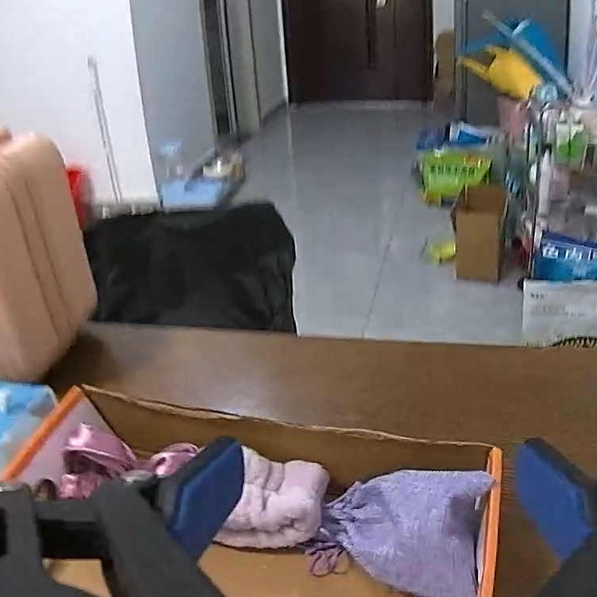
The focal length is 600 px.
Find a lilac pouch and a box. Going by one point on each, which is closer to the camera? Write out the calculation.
Lilac pouch: at (410, 527), depth ≈ 33.6 cm
Box: at (481, 205), depth ≈ 211.2 cm
Depths: 33.6 < 211.2
Closer: lilac pouch
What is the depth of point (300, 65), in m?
4.41
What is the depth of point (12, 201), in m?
0.46
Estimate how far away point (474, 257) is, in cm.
211.8
